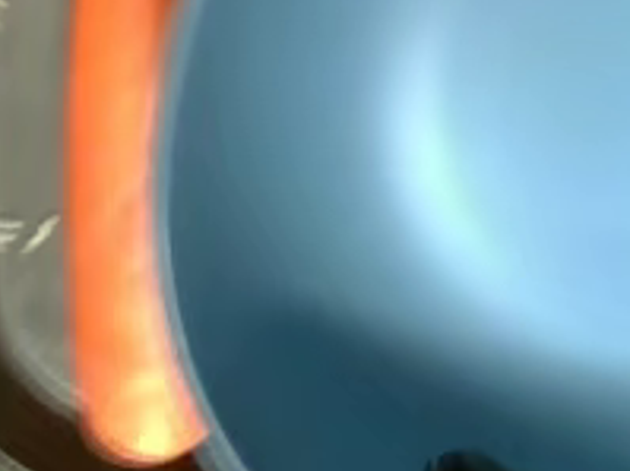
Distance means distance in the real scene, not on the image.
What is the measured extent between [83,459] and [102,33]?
0.11m

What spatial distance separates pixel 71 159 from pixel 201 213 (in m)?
0.03

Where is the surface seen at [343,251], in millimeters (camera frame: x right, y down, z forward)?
(4, 3, 188)

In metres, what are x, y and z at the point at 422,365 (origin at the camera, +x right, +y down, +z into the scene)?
(0.019, 0.024, 0.202)

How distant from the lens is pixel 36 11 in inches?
6.74

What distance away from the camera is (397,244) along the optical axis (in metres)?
0.20

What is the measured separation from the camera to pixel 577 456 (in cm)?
21.5

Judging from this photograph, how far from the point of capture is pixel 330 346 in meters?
0.18

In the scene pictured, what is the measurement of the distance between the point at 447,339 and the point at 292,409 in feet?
0.14

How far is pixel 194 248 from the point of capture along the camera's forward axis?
15.6 cm

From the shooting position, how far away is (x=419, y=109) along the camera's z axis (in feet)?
0.62

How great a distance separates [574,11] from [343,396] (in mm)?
76

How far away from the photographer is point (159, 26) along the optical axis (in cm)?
15.4

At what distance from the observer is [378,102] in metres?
0.18

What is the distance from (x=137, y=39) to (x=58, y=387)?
0.10 meters

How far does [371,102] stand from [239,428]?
0.199ft

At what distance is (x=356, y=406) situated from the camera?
187mm

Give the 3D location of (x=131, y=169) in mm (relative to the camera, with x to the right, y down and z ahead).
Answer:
(-30, -11, 163)
